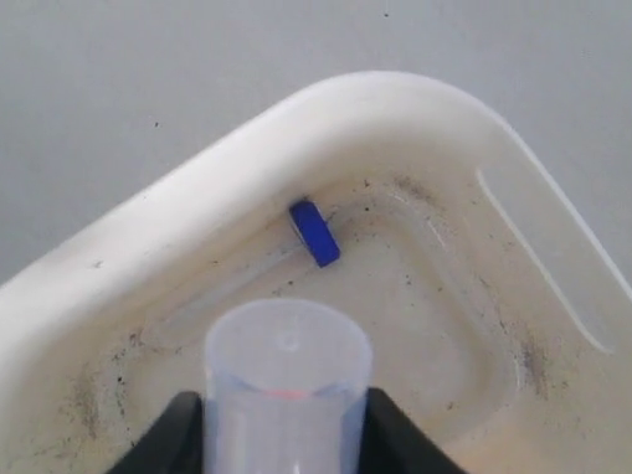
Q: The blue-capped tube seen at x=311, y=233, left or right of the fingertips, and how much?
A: 18 mm to the right
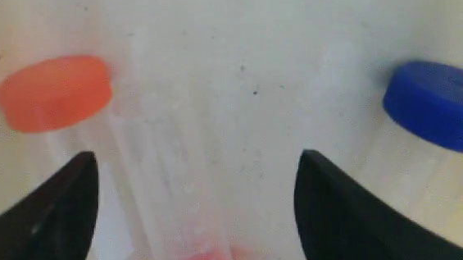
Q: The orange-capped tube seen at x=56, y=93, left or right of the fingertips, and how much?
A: 44 mm to the left
